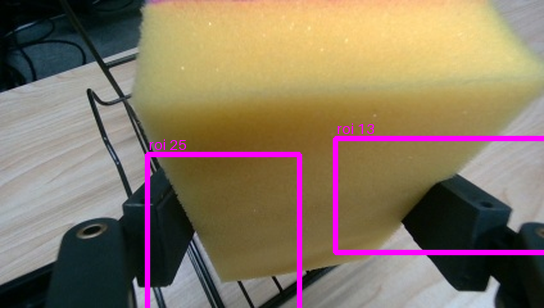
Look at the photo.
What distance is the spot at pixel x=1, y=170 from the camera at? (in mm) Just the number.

229

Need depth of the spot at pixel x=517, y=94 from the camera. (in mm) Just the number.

39

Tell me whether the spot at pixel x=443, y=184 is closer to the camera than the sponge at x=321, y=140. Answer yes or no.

no

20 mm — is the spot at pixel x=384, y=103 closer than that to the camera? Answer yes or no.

no

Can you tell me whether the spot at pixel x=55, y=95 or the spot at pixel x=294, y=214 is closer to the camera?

spot at pixel x=294, y=214

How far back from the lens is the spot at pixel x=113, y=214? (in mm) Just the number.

209

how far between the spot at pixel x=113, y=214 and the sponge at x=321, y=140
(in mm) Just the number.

215

